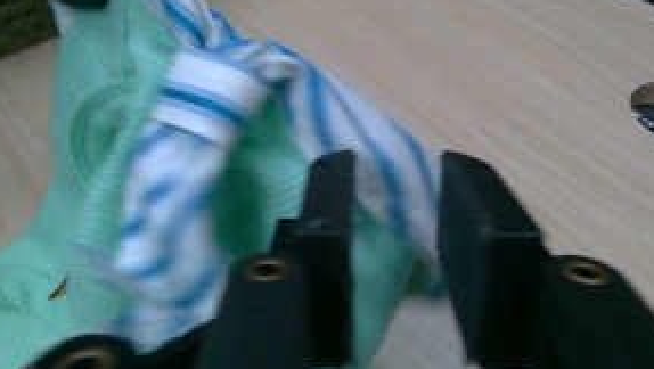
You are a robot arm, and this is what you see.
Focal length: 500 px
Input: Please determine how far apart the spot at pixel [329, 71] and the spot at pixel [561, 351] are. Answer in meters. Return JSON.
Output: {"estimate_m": 0.252}
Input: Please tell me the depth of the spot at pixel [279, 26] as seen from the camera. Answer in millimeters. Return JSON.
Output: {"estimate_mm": 324}
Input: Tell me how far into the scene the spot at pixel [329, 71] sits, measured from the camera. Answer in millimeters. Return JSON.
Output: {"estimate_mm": 295}
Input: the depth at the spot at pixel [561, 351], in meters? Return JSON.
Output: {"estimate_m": 0.061}
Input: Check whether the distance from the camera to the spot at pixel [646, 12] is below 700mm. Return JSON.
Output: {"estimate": true}
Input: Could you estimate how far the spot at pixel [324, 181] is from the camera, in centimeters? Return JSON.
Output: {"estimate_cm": 8.7}
